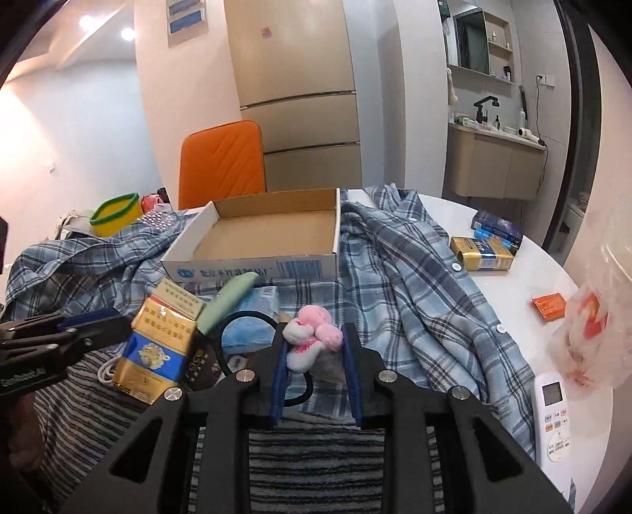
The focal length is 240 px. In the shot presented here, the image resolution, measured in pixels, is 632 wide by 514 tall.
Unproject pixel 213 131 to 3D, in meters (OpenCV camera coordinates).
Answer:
(-0.323, -0.423, 0.629)

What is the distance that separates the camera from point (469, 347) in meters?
0.17

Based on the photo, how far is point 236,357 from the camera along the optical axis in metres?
0.17

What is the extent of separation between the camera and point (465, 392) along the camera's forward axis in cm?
6.2

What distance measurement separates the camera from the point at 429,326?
194 millimetres

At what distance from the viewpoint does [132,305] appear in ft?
0.92

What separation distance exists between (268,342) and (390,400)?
110mm

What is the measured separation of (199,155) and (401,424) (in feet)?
2.77

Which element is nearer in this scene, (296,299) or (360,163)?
(296,299)

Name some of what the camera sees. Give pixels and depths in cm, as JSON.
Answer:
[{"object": "cloth", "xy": [339, 467], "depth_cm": 9.7}, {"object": "chair", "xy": [221, 162], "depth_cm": 66.2}, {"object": "cardboard box", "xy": [276, 236], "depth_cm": 36.3}, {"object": "shirt", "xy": [395, 277], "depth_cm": 25.9}, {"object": "pink plush toy", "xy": [311, 340], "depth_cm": 10.6}]

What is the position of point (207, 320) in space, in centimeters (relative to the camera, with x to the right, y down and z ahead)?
(-9.1, 4.5, 18.5)

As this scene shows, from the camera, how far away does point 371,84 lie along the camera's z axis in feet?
3.89

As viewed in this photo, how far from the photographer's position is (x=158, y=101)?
3.783 ft

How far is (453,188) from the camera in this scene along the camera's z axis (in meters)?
1.22

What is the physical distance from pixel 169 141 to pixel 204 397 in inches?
75.65

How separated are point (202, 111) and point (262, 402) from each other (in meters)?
1.78

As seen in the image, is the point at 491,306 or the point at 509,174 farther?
the point at 509,174

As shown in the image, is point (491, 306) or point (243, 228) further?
point (243, 228)
